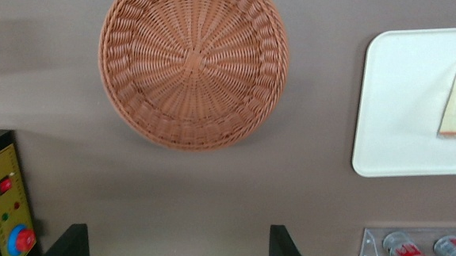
Vertically, in the gripper's view, how far is the basket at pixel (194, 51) from the jaws' center line? Round it.

Up by 12 centimetres.

Report the distance the basket lies ahead of the fingertips along the gripper's heading. Round it.

Roughly 38 centimetres.

